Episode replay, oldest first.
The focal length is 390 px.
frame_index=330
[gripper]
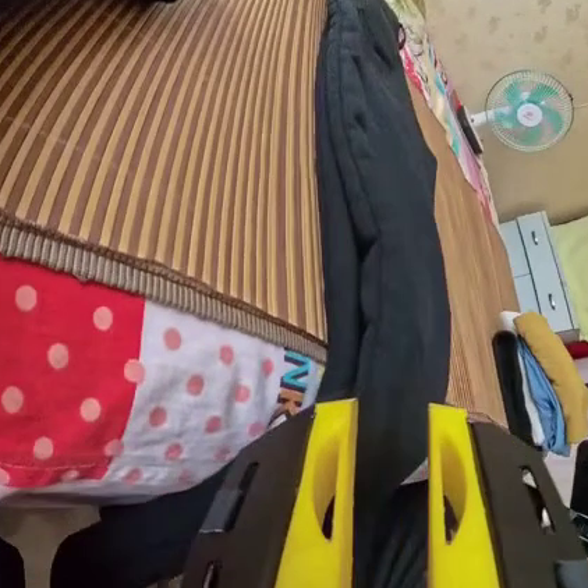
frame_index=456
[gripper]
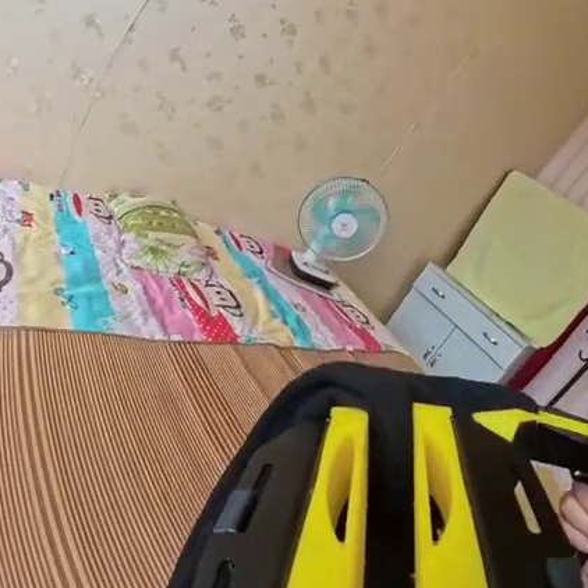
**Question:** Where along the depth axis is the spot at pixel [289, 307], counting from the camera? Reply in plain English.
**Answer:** 127.2 cm.

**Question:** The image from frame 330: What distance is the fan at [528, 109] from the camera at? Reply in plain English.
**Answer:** I'd estimate 130.4 cm.

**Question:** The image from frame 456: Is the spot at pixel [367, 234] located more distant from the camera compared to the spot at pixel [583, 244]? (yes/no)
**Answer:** no

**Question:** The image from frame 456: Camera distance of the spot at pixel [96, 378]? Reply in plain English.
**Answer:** Maybe 62.1 cm.

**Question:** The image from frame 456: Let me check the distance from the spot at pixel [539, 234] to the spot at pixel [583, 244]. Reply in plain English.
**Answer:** Estimated: 26.0 cm.

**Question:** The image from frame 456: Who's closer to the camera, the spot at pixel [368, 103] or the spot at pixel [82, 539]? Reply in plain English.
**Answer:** The nearer one is the spot at pixel [82, 539].

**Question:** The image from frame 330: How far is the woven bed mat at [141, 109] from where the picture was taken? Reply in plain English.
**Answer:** I'd say 17.3 cm.

